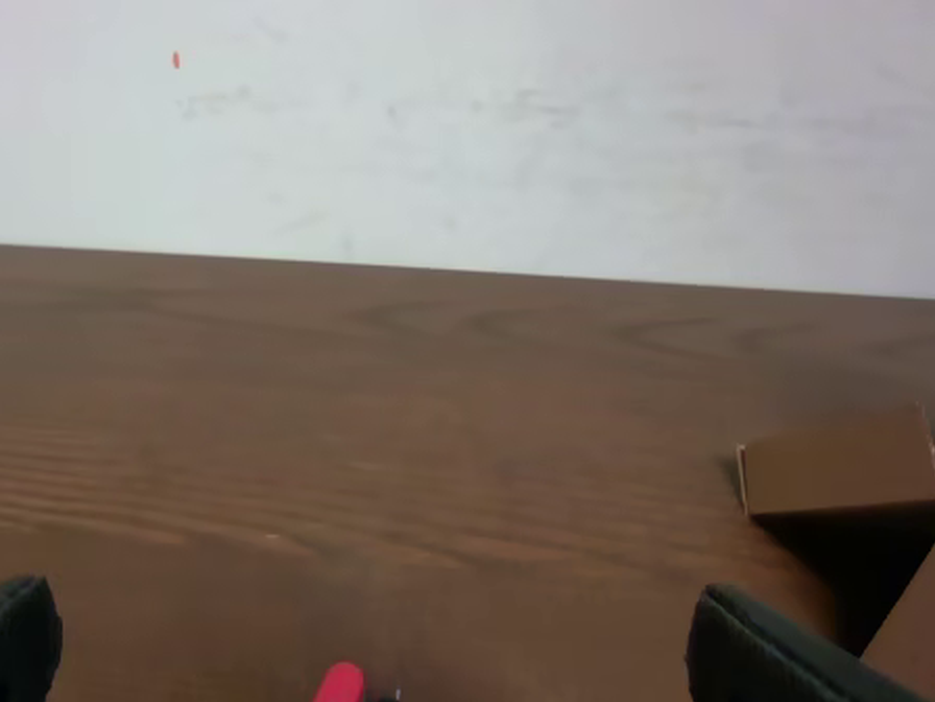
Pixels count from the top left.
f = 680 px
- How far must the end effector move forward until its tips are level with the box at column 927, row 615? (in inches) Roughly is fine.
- 4 inches
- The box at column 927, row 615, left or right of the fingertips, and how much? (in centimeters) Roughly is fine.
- 19 centimeters right
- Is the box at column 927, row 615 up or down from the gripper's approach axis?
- down
